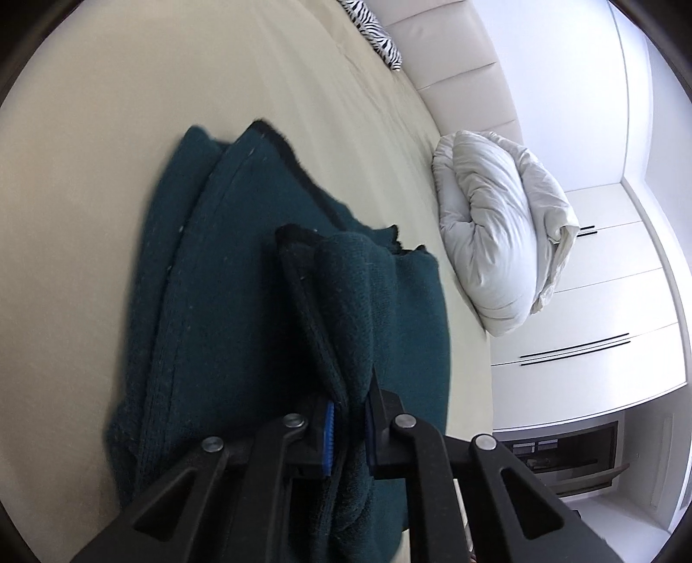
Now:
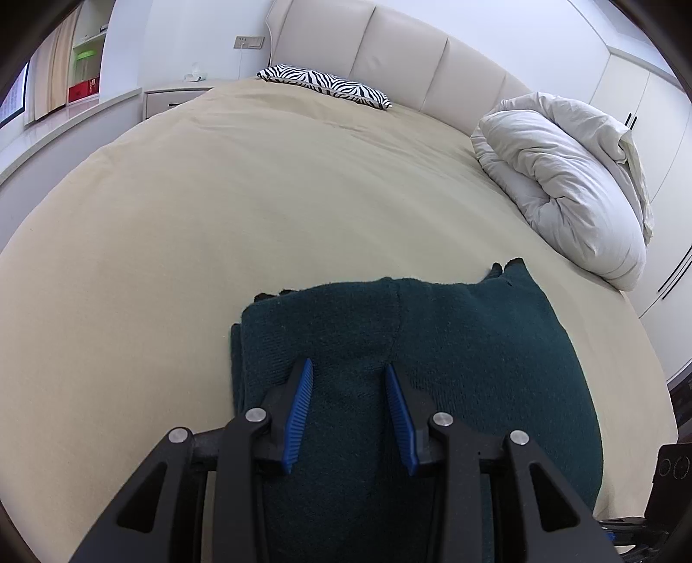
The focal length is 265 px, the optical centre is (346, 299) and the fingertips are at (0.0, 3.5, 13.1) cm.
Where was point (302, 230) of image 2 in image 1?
[269, 106]
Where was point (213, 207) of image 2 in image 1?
[214, 48]
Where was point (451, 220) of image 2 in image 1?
[380, 177]
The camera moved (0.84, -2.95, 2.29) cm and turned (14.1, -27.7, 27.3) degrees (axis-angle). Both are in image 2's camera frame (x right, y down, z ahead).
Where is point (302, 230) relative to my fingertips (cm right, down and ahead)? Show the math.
Same point in image 1: (269, 106)
Lens distortion: too large to triangulate
Estimated depth ~ 18.7 cm
Right of the camera ~ -3.2 cm
Down from the camera ~ -5.0 cm
Offset = (right, down, depth) - fingertips = (-3.2, -5.0, 18.7) - (0.0, 3.5, 13.1) = (-3.2, -8.5, 5.6) cm
Between the fingers? no
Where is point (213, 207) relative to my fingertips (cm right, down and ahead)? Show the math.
Same point in image 1: (214, 48)
Lens distortion: too large to triangulate
Estimated depth ~ 17.5 cm
Right of the camera ~ -10.1 cm
Down from the camera ~ -7.0 cm
Offset = (right, down, depth) - fingertips = (-10.1, -7.0, 17.5) - (0.0, 3.5, 13.1) = (-10.1, -10.5, 4.4) cm
Between the fingers? no
